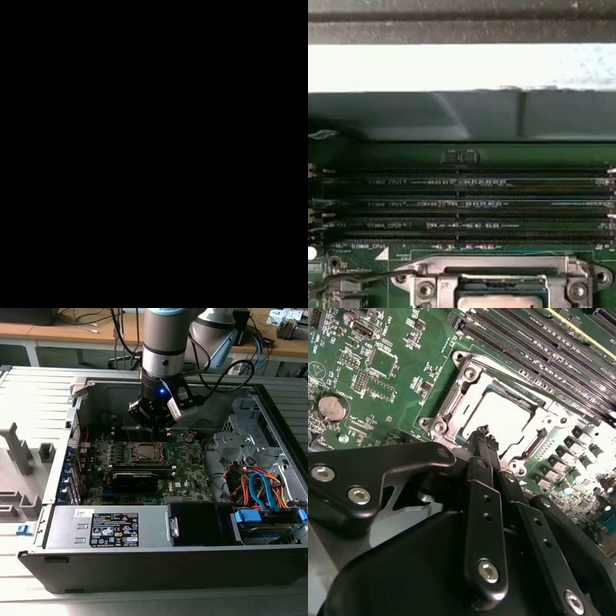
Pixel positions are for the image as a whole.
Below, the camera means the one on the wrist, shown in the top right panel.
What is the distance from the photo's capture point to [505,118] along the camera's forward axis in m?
0.152

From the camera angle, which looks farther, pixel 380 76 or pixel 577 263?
pixel 577 263

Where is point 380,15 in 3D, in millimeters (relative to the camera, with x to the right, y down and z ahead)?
(-11, -19, 64)

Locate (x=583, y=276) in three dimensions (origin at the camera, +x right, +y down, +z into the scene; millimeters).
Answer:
(55, 56, 198)

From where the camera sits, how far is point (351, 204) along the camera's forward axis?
0.216m

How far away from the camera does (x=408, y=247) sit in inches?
8.33

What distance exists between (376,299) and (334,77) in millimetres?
168

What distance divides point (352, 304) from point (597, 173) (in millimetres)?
128

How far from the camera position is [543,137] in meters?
0.193

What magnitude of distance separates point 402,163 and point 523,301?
85mm

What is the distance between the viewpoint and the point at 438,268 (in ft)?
0.682

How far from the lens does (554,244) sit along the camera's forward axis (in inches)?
7.96

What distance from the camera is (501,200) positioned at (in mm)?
206

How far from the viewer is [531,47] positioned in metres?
0.062

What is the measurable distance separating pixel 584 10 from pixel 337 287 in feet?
0.622

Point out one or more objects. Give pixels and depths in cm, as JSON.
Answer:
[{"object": "cpu cover", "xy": [499, 290], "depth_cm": 20.1}]

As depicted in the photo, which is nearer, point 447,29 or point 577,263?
point 447,29
